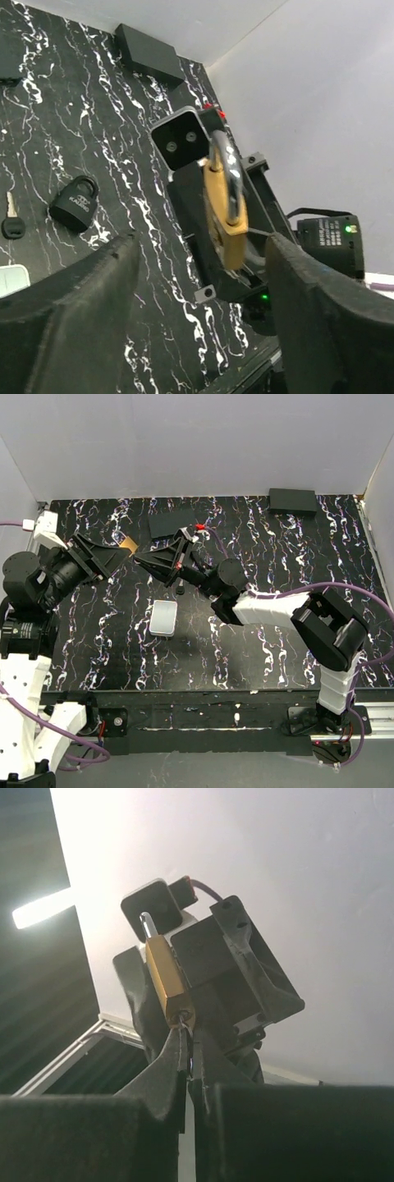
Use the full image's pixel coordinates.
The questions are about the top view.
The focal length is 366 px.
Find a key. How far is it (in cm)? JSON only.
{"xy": [11, 218], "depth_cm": 45.3}
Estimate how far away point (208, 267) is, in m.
0.242
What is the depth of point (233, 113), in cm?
100.9
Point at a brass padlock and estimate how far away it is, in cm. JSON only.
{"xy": [226, 210], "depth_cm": 13.3}
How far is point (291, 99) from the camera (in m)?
0.903
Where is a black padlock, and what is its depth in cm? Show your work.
Pixel: (75, 202)
Endpoints: (60, 190), (95, 214)
Apparent size = sqrt((95 - 60)**2 + (214 - 190)**2) = 42 px
Real size ~ 5.7 cm
Depth = focal length * real size / apparent size = 366 * 5.7 / 42 = 49.7 cm
